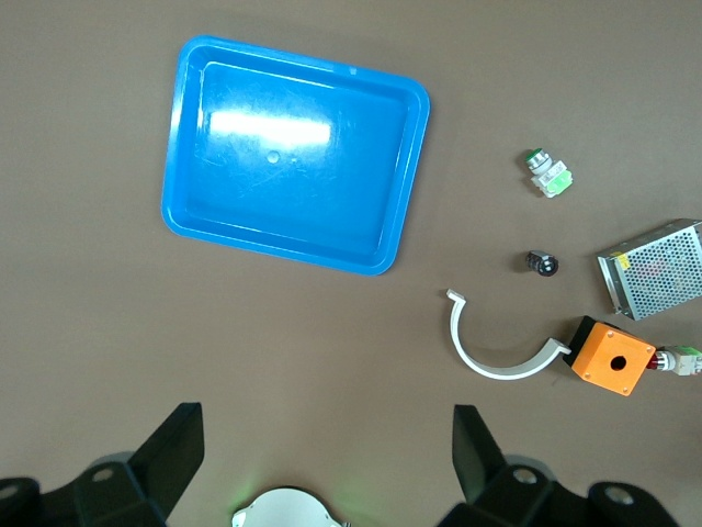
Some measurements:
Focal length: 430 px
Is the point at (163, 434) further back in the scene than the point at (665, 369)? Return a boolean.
false
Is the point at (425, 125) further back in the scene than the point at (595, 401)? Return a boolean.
false
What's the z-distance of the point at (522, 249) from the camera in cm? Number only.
60.7
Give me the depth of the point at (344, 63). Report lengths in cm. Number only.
56.3
